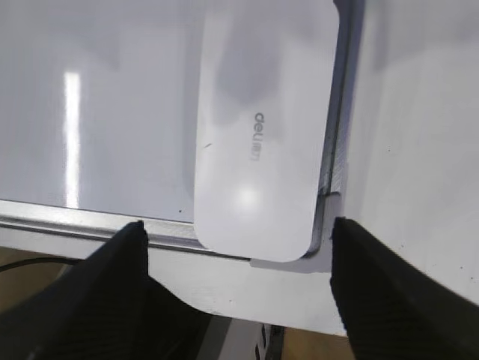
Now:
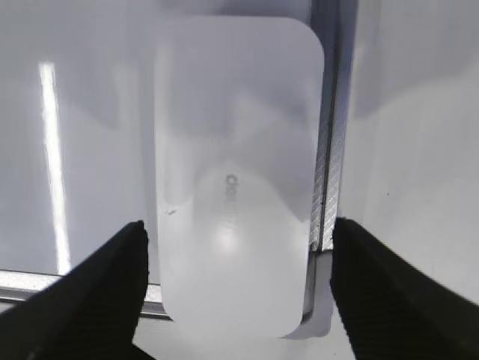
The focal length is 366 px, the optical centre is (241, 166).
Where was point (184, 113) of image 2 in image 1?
[224, 63]
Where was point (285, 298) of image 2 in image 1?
[297, 223]
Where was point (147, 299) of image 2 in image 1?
[177, 232]
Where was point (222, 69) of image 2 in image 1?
[257, 28]
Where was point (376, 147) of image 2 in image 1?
[380, 107]
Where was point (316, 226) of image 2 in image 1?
[326, 173]
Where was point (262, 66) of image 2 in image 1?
[289, 26]
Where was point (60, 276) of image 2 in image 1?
[103, 212]
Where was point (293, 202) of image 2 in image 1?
[309, 138]
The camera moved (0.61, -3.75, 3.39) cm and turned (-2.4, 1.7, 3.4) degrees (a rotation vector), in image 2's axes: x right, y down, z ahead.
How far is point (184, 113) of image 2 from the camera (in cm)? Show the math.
Match in image 1: (224, 63)
Lens distortion: small
With the camera's turn undone = (224, 63) rotated by (2.4, -1.7, -3.4) degrees = (206, 48)
Shift in y = 48 - 113 = -65 px
Pixels from centre = 48 - 166 = -118 px
Depth = (focal length * move down - pixels from centre * move ahead) / shift = (366 * (-3.75) - (-118) * 3.39) / (-65) = (-1372.5 - (-400.02)) / (-65) = -972.48 / (-65) = 15.0 cm
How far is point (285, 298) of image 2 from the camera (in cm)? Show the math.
Match in image 1: (297, 223)
Lens distortion: small
With the camera's turn undone = (297, 223) rotated by (2.4, -1.7, -3.4) degrees = (288, 204)
Shift in y = 204 - 298 = -94 px
Pixels from centre = 204 - 166 = 38 px
Depth = (focal length * move down - pixels from centre * move ahead) / shift = (366 * (-3.75) - 38 * 3.39) / (-94) = (-1372.5 - 128.82) / (-94) = -1501.32 / (-94) = 16.0 cm
